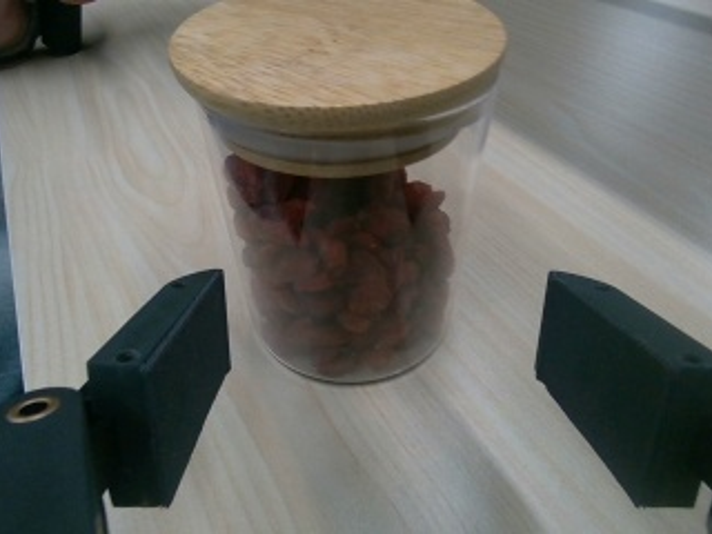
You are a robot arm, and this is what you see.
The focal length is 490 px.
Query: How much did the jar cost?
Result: I can't tell the jar's price from the photo.
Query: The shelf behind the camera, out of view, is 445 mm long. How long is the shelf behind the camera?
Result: The shelf behind the camera is 445 mm long.
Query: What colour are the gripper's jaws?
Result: The gripper's jaws are black.
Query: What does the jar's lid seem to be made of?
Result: Light-coloured wood
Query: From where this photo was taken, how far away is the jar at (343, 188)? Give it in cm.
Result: 12.5 centimeters
